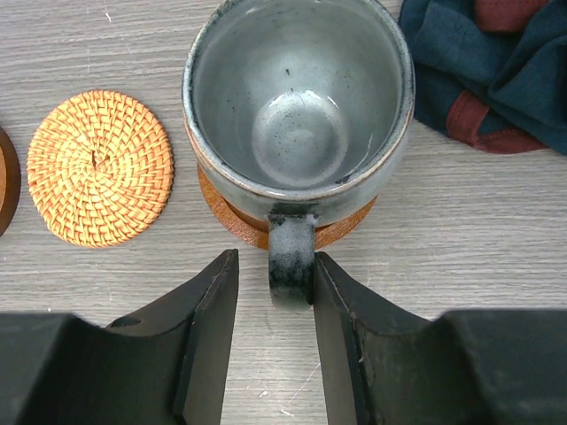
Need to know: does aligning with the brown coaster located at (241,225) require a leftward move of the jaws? yes
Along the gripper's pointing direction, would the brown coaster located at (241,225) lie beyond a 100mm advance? no
